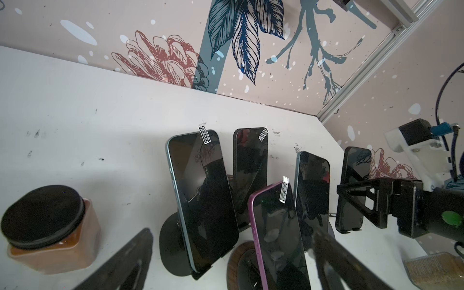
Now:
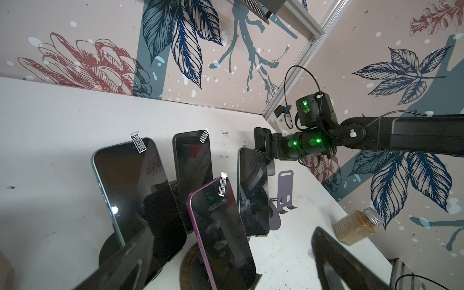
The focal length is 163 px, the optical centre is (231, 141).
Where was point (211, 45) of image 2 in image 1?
[271, 38]
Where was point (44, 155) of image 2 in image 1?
[125, 135]
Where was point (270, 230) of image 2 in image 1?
hidden
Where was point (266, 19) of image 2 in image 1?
[344, 6]
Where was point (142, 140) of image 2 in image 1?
[208, 132]
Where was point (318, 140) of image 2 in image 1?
moved
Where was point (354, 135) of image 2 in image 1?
moved
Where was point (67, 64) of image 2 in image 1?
[144, 58]
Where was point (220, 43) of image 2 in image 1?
[282, 36]
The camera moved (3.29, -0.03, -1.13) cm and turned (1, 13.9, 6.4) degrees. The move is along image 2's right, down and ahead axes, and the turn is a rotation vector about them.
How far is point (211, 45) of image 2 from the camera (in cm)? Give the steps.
In image 1: (271, 38)
Lens distortion: small, but non-square pixels can throw off triangulation
Depth by eye ≈ 54.7 cm
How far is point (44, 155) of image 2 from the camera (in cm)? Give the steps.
In image 1: (125, 135)
Lens distortion: small
With the camera's turn undone = (125, 135) rotated by (-1, -13.9, -6.4) degrees = (57, 154)
Disparity in x = 57 - 44 = 13 px
Pixels from centre = 57 - 231 = -174 px
Depth = (focal length · move right - pixels from centre · move ahead) / disparity = (163 · 3.29 - (-174) · (-1.13)) / 13 = (536.27 - 196.62) / 13 = 339.65 / 13 = 26.1 cm
